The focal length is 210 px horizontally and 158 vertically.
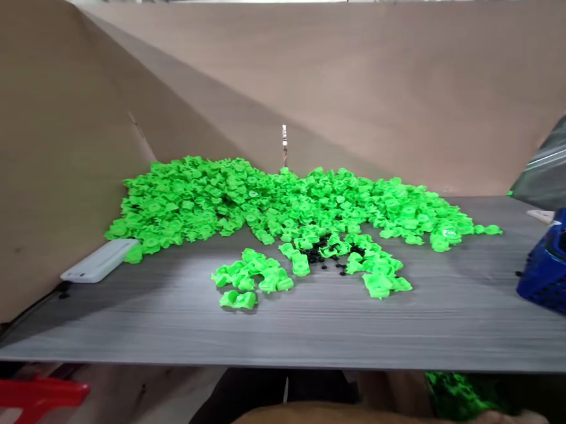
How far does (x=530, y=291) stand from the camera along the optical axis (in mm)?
330

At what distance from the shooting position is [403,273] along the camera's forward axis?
40.0 cm

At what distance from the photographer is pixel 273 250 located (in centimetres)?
48.4

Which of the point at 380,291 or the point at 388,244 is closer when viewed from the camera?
the point at 380,291

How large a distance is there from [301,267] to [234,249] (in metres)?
0.187

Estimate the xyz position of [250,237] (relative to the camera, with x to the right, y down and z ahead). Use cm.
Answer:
(-8.5, 9.0, 53.6)

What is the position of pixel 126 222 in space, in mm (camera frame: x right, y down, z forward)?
(-385, 35, 514)

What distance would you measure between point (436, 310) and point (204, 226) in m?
0.540

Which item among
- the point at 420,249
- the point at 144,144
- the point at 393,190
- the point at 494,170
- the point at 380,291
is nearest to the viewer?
the point at 380,291

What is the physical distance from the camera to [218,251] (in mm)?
497

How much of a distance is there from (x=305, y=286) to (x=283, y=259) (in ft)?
0.307

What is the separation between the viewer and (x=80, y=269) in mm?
414

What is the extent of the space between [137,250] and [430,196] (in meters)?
0.790

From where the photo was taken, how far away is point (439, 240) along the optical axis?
47.1cm

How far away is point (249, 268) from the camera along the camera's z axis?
0.397 meters

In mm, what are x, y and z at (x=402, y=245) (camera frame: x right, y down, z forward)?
(290, 109, 489)

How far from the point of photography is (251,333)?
283mm

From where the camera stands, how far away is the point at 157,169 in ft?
2.116

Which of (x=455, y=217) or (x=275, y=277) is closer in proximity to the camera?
(x=275, y=277)

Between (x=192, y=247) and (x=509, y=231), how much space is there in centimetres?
83.9

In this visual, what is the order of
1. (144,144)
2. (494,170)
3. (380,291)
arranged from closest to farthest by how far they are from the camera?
1. (380,291)
2. (144,144)
3. (494,170)

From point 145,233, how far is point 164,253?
0.089m

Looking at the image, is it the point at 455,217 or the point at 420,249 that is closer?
the point at 420,249
